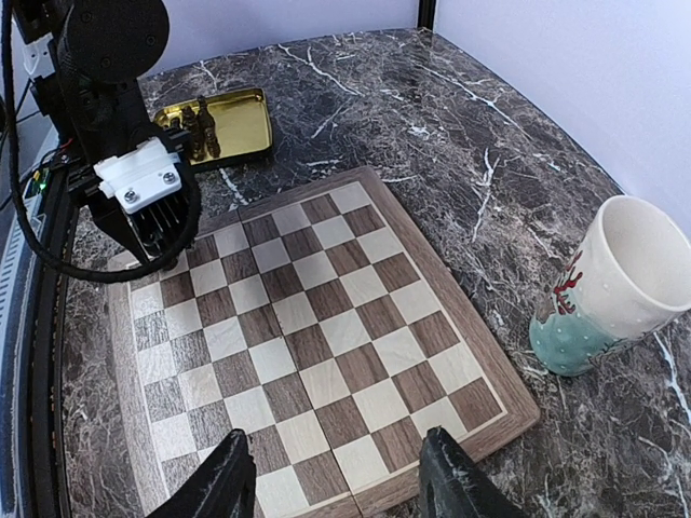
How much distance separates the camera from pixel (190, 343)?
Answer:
26.9 cm.
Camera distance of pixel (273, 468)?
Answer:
21.5 cm.
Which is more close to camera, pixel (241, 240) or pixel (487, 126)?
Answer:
Pixel (241, 240).
